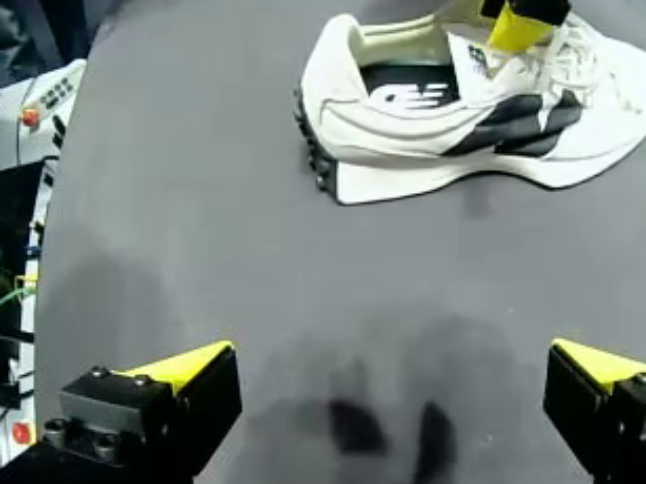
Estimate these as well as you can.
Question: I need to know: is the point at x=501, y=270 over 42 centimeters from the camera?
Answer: Nope

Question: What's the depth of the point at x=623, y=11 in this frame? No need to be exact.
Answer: 35 centimeters

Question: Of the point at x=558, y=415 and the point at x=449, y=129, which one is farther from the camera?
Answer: The point at x=449, y=129

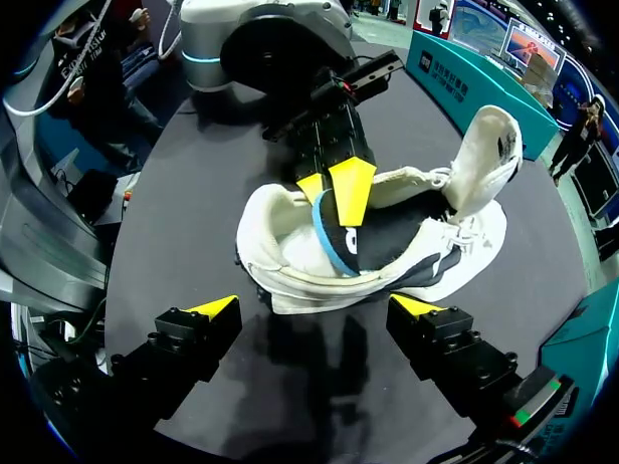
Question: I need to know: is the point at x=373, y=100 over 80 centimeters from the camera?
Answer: Nope

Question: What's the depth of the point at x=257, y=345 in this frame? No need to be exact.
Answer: 18 centimeters

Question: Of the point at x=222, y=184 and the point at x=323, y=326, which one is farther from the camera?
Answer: The point at x=222, y=184

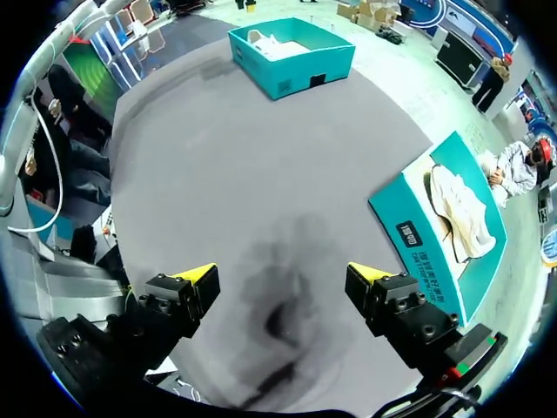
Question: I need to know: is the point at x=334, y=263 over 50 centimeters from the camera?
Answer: Nope

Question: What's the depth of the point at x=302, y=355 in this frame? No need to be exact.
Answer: 28 centimeters

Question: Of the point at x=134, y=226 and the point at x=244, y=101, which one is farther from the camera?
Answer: The point at x=244, y=101

